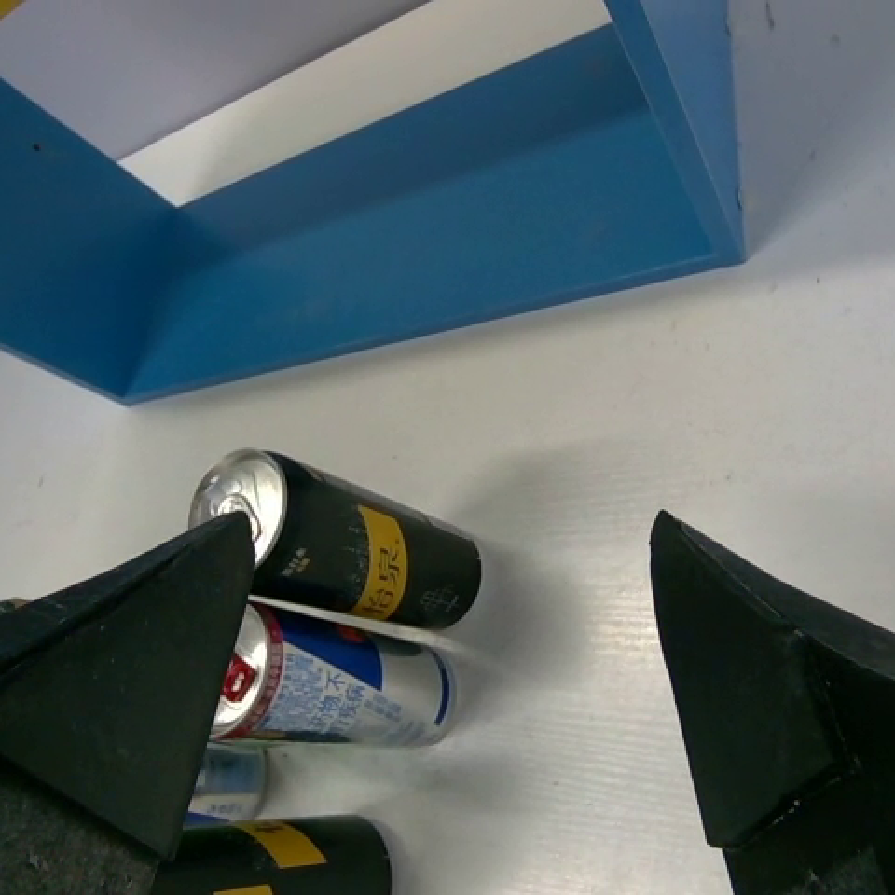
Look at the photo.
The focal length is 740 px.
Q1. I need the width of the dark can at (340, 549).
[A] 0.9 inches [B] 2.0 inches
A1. [B] 2.0 inches

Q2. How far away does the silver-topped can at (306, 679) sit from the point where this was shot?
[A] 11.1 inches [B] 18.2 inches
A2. [A] 11.1 inches

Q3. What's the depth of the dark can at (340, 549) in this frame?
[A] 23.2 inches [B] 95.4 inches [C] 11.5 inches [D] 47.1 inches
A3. [C] 11.5 inches

